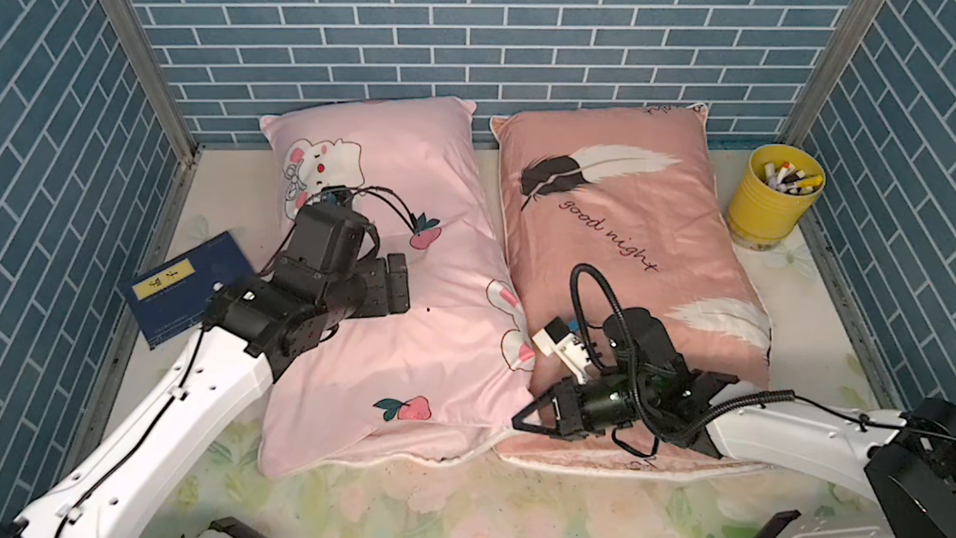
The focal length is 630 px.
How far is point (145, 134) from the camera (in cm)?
113.6
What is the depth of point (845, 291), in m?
1.090
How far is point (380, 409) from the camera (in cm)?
83.6
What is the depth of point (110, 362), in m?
0.999
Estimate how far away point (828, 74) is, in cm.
111.3
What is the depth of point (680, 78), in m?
1.149
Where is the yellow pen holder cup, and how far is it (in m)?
(775, 188), 0.994 m
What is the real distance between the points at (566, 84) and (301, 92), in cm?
49.2
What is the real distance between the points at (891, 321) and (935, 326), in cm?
9.1
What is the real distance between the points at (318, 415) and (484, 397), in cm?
21.6
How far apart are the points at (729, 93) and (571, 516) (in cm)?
80.0
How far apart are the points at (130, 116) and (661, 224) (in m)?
0.915
